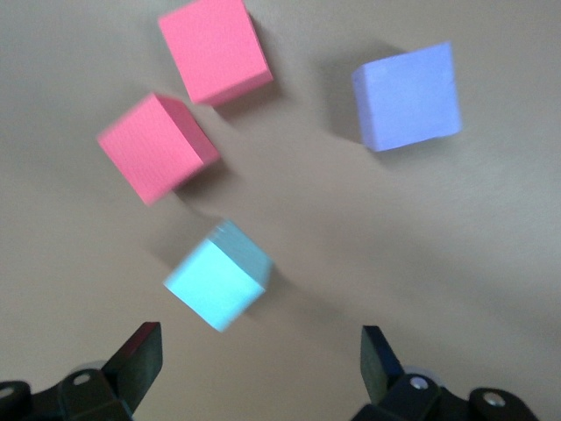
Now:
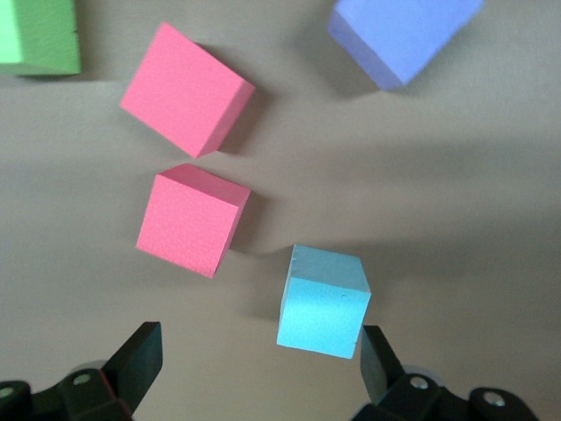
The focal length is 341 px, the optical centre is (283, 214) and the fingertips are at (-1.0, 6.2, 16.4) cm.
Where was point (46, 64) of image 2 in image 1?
out of view
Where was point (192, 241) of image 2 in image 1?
[148, 166]
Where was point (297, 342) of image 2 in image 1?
[183, 293]
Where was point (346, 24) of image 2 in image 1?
[365, 82]
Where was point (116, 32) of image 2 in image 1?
out of view
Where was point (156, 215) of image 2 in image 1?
[131, 126]
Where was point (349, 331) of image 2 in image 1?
[229, 308]
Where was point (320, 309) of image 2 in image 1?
[216, 278]
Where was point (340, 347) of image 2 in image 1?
[216, 318]
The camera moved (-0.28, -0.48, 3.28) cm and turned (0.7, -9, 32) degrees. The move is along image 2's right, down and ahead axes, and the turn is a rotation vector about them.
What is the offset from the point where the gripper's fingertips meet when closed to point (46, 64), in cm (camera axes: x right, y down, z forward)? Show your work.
In image 1: out of view, so can't triangulate
Depth ≈ 23.4 cm
Right of the camera ≈ -16.5 cm
Down from the camera ≈ -10.4 cm
From the fingertips = (right, down, depth) − fingertips = (-16.5, -10.4, 23.4) − (-1.0, 6.2, 16.4) = (-15.5, -16.6, 7.0) cm
Between the fingers? no
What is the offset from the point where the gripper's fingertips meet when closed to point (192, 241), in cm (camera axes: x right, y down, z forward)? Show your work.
In image 1: (148, 166)
Lens distortion: small
With the camera's turn undone = (148, 166) rotated by (-0.7, 9, -32) degrees = (201, 233)
Shift in x = 201 − 192 = 9 px, too small to triangulate
Depth ≈ 24.2 cm
Right of the camera = (x − centre x) × depth / focal length = (192 − 283) × 24.2 / 341 = -6.5 cm
Down from the camera = (y − centre y) × depth / focal length = (241 − 214) × 24.2 / 341 = 1.9 cm
From the fingertips = (right, down, depth) − fingertips = (-6.5, 1.9, 24.2) − (-1.0, 6.2, 16.4) = (-5.5, -4.3, 7.8) cm
Between the fingers? no
